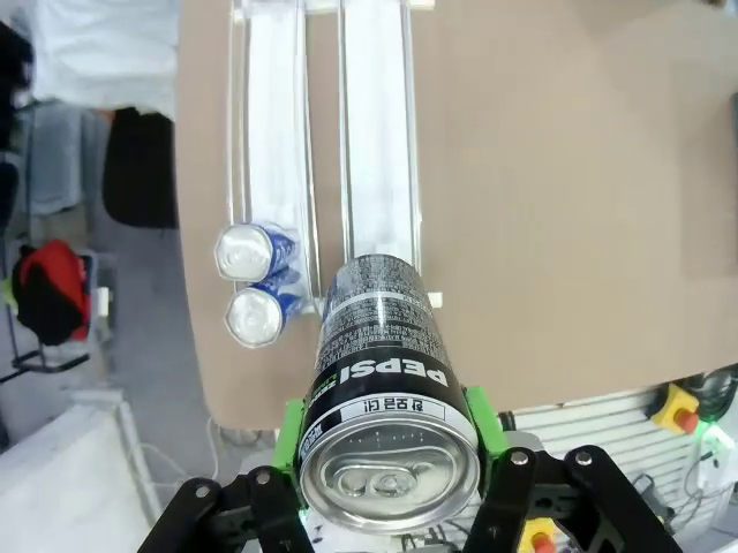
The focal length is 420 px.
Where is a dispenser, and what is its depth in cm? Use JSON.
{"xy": [376, 149], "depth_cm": 45.3}
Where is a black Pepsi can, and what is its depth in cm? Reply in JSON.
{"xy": [381, 347], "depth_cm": 13.4}
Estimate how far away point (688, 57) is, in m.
0.418
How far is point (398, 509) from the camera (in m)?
0.114
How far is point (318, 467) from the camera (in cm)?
10.9
